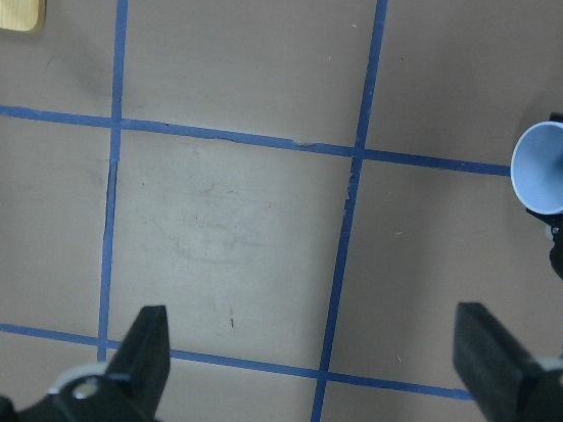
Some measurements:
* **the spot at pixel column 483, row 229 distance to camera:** 18 inches
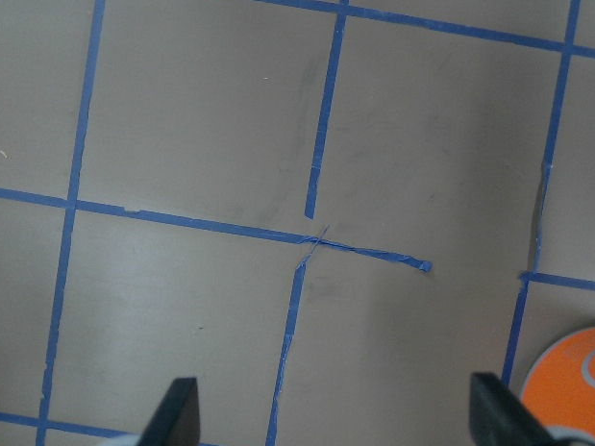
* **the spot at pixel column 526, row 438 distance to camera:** 4 inches
